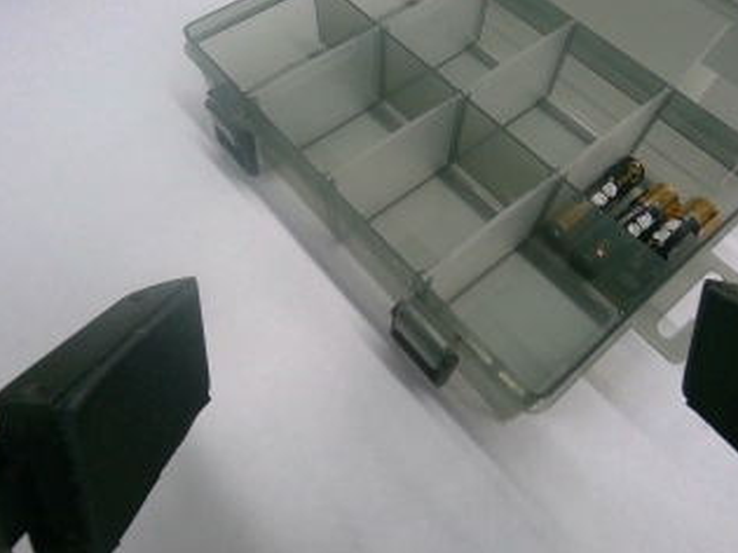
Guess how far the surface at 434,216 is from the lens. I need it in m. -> about 0.213 m
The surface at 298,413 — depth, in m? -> about 0.181 m
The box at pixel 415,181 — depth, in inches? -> about 8.5 in
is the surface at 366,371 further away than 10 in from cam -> nope
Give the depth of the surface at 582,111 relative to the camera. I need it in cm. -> about 23.6 cm
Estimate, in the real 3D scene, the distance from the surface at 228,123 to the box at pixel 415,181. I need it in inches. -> about 3.1 in
